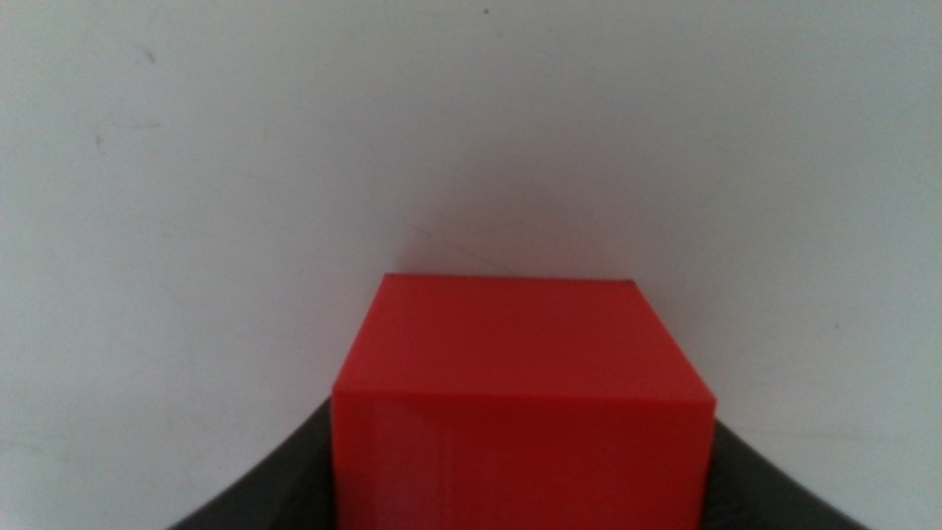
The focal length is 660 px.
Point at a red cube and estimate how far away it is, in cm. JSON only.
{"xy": [524, 404], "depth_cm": 8.0}
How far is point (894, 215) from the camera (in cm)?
12.3
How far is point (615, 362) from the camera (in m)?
0.090
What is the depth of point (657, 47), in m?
0.117
